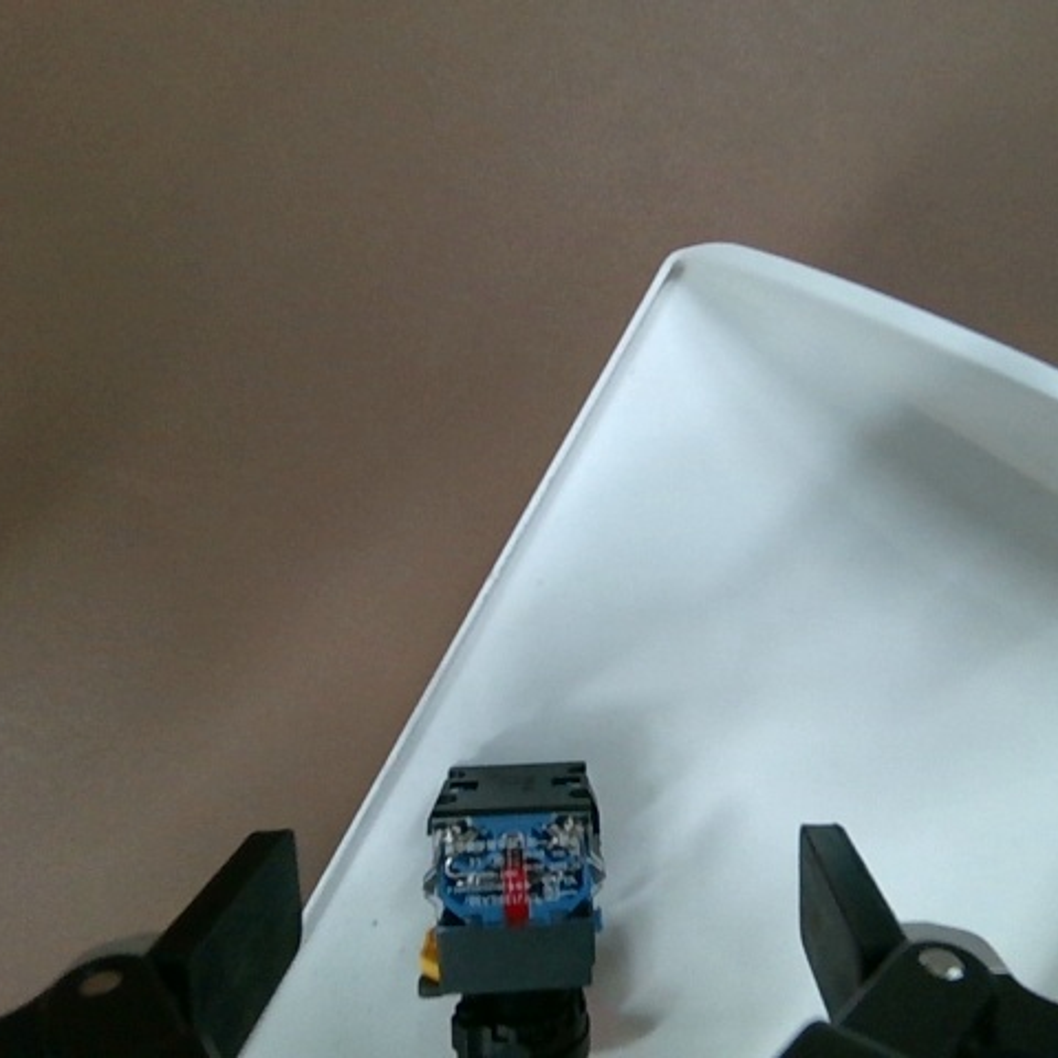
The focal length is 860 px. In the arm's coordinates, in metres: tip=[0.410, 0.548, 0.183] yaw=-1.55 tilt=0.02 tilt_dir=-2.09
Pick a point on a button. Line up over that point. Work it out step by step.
Button: pixel (516, 876)
Where the gripper would land: (551, 803)
Error right in the image ≈ -0.007 m
Error up in the image ≈ -0.014 m
Image right, in the arm's axes = (cos(yaw), sin(yaw)) = (cos(-1.55), sin(-1.55)) = (0.021, -1.000)
Image up, in the arm's axes = (-sin(yaw), cos(yaw)) = (1.000, 0.021)
Move = error right × image right + error up × image up = -0.007 × (0.021, -1.000) + (-0.014) × (1.000, 0.021) = (-0.014, 0.007) m
Goal = tip + move = (0.410, 0.548) + (-0.014, 0.007) = (0.396, 0.555) m
Length of the move = √((-0.014)² + 0.007²) = 0.016 m
Lined up to begin with (within 0.02 m)? 0.016 < 0.02, so yes
